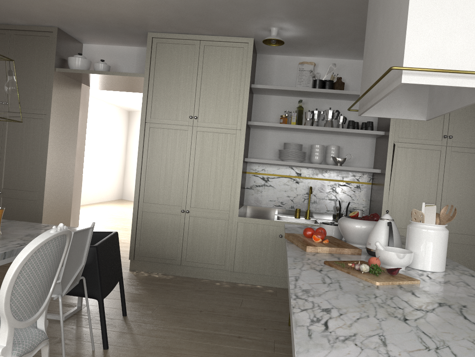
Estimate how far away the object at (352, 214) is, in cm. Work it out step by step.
Edge pixels: (338, 211), (363, 211)
Real span ≈ 25.2 cm
Apparent span = 363 − 338 = 25 px
Focal length ≈ 410 px
Distance from the camera = focal length × real span ÷ apparent span = 410 × 25.2 ÷ 25 = 413.3 cm
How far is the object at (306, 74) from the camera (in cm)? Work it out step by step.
Edge pixels: (307, 61), (304, 87)
Real span ≈ 27.0 cm
Apparent span = √((307 − 304)² + (87 − 61)²) = 26 px
Distance from the camera = focal length × real span ÷ apparent span = 410 × 27.0 ÷ 26 = 425.8 cm
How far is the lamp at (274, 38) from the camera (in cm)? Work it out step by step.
Edge pixels: (262, 42), (284, 42)
Real span ≈ 19.4 cm
Apparent span = 284 − 262 = 22 px
Distance from the camera = focal length × real span ÷ apparent span = 410 × 19.4 ÷ 22 = 361.5 cm
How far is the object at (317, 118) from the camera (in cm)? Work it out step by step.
Edge pixels: (317, 109), (317, 126)
Real span ≈ 18.1 cm
Apparent span = 126 − 109 = 17 px
Distance from the camera = focal length × real span ÷ apparent span = 410 × 18.1 ÷ 17 = 436.5 cm
